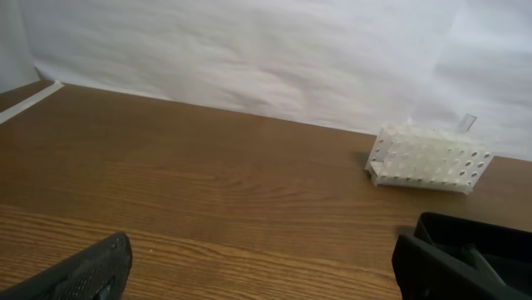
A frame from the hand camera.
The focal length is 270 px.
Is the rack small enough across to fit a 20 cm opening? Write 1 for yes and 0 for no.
1

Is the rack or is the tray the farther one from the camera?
the rack

